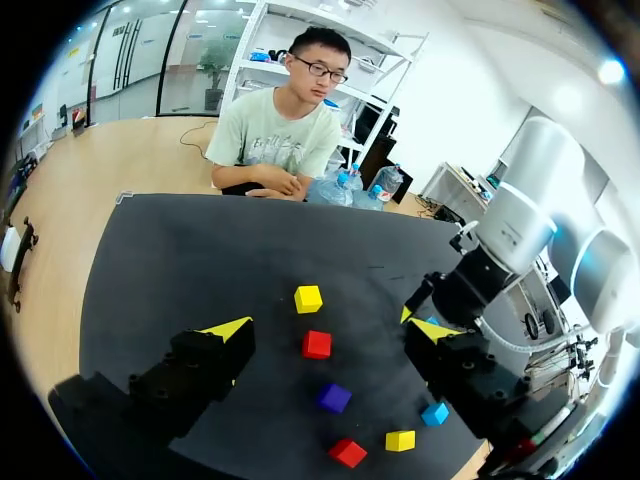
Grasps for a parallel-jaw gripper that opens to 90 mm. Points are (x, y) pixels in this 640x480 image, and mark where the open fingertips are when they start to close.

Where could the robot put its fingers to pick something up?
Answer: [[288, 350], [336, 344]]

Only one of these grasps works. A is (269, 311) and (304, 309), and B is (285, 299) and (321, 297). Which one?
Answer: B

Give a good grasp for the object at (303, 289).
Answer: [[285, 288], [326, 314]]

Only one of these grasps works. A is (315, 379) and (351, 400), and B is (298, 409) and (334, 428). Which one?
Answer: A

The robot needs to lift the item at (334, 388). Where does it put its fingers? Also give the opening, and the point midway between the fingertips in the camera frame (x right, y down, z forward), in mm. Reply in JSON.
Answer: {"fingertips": [[311, 388], [345, 408]], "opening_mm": 54, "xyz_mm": [-1, 197, 216]}

